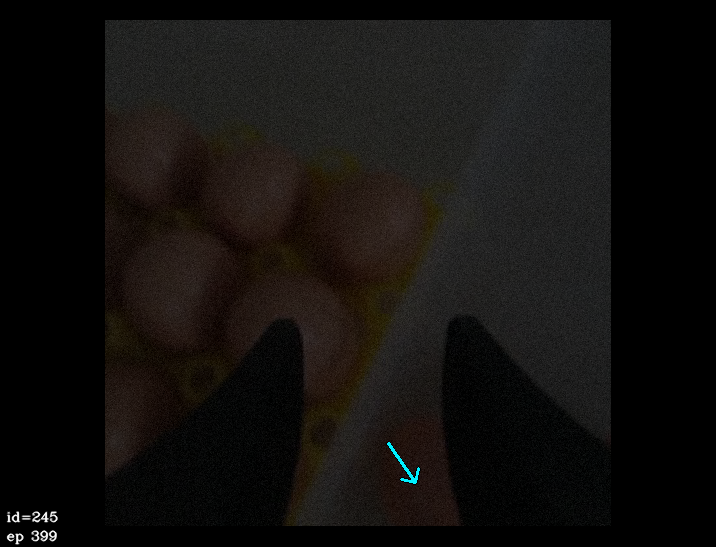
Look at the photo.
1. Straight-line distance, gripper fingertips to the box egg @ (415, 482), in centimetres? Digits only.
10.3
